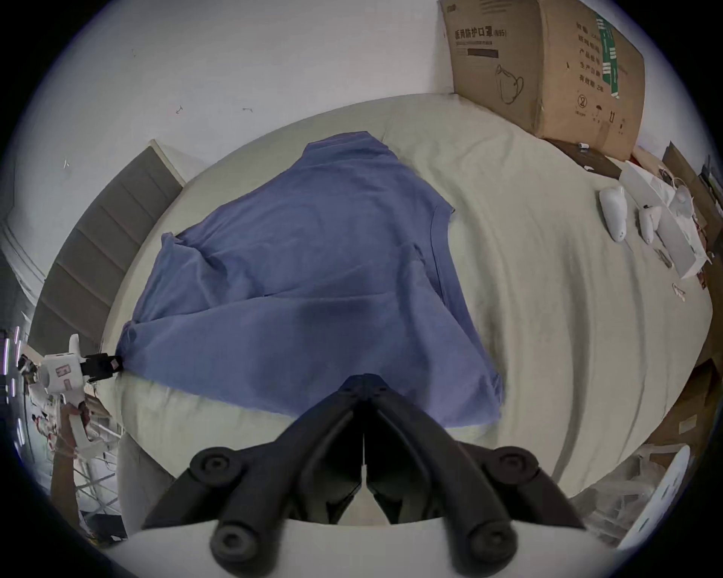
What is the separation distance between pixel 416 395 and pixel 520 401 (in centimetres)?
8.3

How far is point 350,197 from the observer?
27.5 centimetres

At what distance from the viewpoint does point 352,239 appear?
23.1 centimetres

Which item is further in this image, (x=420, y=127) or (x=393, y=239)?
(x=420, y=127)

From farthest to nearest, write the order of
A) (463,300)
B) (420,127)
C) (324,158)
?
(420,127)
(324,158)
(463,300)

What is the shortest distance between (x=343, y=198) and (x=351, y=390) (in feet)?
0.832

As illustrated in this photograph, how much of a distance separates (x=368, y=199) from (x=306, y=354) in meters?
0.201

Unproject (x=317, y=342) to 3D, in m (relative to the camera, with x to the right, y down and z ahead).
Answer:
(-0.038, 0.046, 0.179)

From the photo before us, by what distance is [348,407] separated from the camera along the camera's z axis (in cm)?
7.7

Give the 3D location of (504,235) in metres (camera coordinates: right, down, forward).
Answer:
(0.152, -0.058, 0.191)

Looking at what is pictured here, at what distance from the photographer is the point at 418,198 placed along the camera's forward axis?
242 millimetres

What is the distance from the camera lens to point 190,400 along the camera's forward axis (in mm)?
180

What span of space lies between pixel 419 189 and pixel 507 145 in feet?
0.865

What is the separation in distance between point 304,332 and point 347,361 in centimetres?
4.7

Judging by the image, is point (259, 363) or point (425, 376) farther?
point (259, 363)

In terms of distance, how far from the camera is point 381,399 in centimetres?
8.0

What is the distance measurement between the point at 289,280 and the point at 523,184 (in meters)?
0.341

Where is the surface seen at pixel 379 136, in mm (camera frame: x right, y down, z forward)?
(38, -333, 388)

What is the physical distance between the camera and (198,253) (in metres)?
0.281

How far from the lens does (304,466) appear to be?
46 millimetres

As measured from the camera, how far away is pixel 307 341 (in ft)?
0.594

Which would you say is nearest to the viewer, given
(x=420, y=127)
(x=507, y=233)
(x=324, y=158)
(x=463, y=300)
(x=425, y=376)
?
(x=425, y=376)

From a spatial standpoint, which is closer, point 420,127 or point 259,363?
point 259,363
